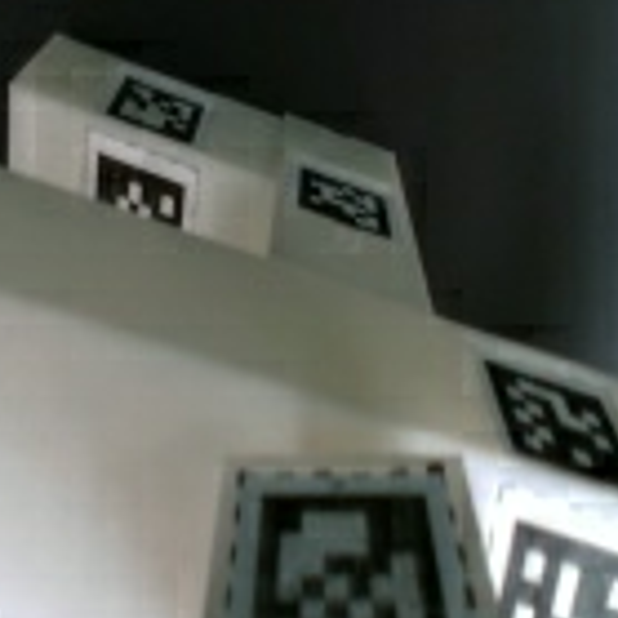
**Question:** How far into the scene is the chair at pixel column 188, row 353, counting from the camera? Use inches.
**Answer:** 3.7

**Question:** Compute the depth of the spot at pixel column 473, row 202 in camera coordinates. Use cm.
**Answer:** 19.1

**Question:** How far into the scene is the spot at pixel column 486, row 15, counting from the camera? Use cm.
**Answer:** 18.1

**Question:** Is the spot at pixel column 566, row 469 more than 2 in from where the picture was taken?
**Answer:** yes

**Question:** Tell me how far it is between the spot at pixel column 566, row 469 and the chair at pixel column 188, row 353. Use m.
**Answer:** 0.054

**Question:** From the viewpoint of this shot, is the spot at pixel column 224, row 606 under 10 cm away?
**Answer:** yes

